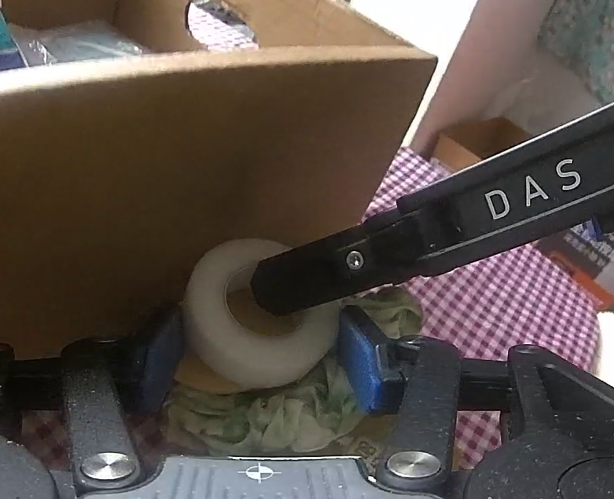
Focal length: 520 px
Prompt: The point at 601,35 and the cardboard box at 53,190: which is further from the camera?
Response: the point at 601,35

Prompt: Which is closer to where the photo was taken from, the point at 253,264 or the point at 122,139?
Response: the point at 122,139

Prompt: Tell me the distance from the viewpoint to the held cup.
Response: I can't find the held cup in this picture.

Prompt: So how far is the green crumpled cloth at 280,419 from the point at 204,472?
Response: 8.1 cm

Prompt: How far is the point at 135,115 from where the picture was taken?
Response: 11.1 cm

